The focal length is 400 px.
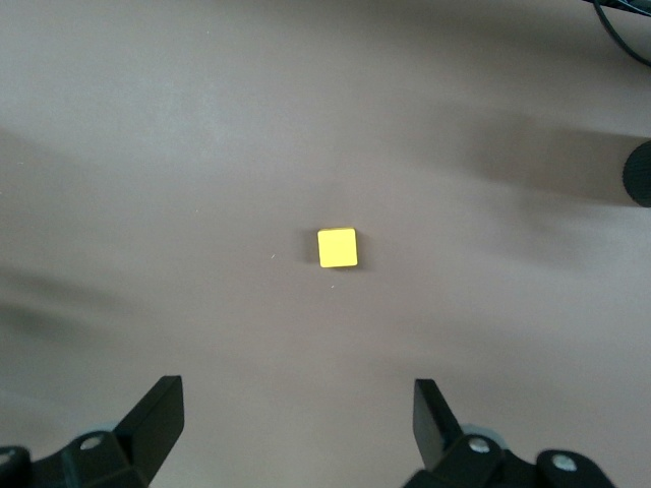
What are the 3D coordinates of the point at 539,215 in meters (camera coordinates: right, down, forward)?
(0.300, -0.043, 0.555)

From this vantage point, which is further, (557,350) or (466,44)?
(557,350)

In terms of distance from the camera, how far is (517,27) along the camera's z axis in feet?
1.74

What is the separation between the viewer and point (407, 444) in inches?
23.60

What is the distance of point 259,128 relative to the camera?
562mm

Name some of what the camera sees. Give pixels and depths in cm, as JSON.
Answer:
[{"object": "block", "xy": [337, 247], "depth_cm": 52.7}]

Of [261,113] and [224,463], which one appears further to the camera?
[224,463]

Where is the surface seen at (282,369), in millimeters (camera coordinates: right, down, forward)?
(-70, 188, 597)

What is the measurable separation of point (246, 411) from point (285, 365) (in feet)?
0.32

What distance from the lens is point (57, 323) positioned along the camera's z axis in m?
0.61

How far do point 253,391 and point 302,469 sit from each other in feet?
0.48

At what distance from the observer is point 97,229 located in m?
0.59

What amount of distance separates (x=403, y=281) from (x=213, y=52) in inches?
16.74

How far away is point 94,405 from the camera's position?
2.031ft

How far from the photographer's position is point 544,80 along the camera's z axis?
1.758 ft

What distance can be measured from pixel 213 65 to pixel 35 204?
0.34 m

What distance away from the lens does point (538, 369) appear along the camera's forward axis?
1.895ft

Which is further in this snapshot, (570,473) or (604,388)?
(604,388)
